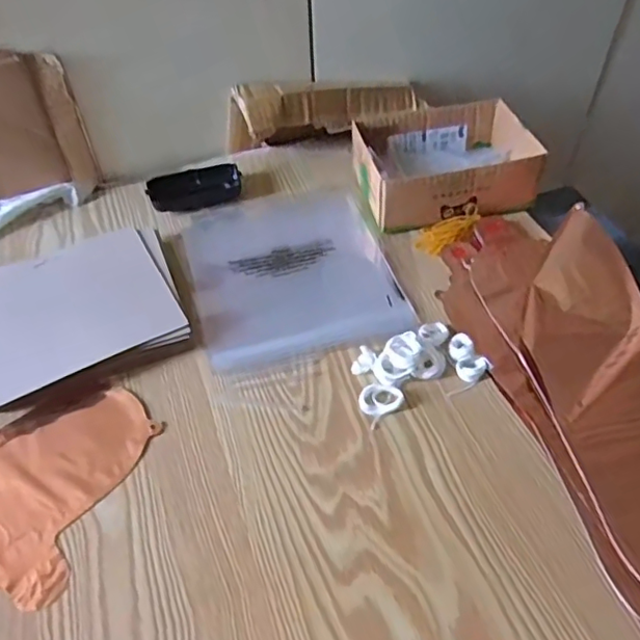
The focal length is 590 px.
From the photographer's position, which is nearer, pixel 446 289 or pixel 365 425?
pixel 365 425

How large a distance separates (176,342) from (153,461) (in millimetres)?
122

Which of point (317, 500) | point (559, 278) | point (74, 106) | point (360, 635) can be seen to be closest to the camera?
point (360, 635)

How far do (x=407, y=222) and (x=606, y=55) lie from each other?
534 millimetres

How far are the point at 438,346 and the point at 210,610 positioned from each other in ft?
0.963

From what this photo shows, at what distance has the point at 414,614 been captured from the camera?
405 mm

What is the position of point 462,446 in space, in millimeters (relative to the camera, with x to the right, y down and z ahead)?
(119, 105, 491)

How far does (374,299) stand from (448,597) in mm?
287

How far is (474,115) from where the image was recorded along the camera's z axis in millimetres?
718

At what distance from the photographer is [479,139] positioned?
73.0 centimetres

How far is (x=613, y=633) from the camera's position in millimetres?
396

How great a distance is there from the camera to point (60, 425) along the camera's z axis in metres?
0.514

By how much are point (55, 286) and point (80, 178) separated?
0.200m

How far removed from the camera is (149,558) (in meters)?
0.435

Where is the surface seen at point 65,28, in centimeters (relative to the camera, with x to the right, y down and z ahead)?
(-27.7, -31.8, 62.9)

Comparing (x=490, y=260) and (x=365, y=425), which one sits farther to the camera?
(x=490, y=260)

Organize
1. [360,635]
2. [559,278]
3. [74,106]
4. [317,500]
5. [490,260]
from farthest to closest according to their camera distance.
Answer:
[74,106], [490,260], [559,278], [317,500], [360,635]

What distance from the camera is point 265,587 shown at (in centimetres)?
41.9

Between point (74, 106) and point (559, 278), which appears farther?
point (74, 106)

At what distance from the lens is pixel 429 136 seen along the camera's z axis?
714 millimetres

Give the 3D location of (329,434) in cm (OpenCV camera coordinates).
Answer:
(0.8, 9.7, 49.6)

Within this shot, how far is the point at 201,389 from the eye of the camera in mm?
529

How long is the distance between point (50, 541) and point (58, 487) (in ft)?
0.145
